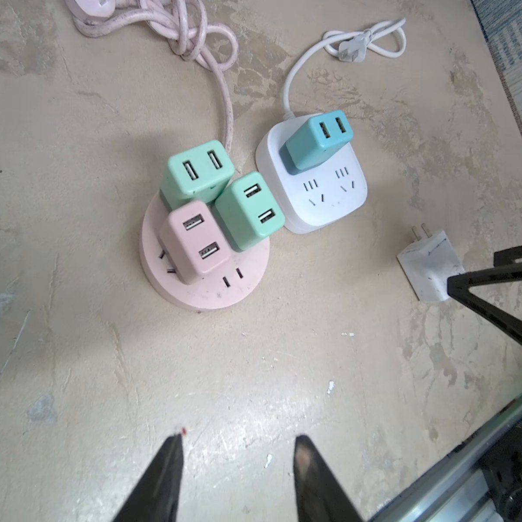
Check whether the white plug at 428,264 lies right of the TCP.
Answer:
Yes
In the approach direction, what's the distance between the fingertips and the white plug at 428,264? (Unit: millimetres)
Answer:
203 mm forward.
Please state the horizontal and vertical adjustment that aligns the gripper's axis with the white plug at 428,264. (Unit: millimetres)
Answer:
Move 201 mm right and 59 mm down.
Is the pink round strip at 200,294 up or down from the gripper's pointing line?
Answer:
Move down.
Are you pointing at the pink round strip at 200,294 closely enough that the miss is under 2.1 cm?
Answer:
No
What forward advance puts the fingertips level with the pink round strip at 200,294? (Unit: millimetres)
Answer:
115 mm ahead.
